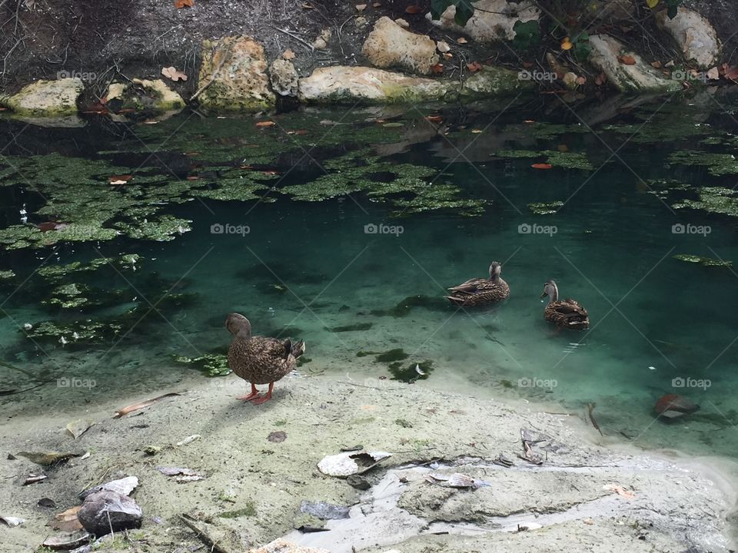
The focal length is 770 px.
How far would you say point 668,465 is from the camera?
439cm

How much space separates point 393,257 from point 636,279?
7.39ft

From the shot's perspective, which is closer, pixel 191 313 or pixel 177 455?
pixel 177 455

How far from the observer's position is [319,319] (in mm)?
6398

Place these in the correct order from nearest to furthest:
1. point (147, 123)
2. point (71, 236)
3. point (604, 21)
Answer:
point (71, 236), point (147, 123), point (604, 21)

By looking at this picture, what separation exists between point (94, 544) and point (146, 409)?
5.09ft

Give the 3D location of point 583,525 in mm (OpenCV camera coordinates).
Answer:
(1027, 1192, 3689)

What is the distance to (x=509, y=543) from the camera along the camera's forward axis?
11.5 ft

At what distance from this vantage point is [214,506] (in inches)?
149

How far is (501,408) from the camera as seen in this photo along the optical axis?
4.97m

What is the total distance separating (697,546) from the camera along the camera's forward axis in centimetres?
363

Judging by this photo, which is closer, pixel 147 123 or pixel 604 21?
pixel 147 123

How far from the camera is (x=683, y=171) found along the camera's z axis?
9.66 metres

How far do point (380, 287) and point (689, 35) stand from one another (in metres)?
11.3

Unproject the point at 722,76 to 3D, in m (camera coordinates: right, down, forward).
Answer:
(6.97, -3.95, 15.23)

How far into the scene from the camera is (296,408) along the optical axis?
15.8ft

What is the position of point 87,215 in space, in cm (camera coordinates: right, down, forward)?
(-311, -68, 853)

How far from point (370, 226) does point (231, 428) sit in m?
4.04

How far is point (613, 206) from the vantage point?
8.69m

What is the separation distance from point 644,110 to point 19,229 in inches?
391

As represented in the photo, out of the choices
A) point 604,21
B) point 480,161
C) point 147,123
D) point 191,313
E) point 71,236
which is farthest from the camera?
point 604,21

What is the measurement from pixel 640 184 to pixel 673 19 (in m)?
7.65
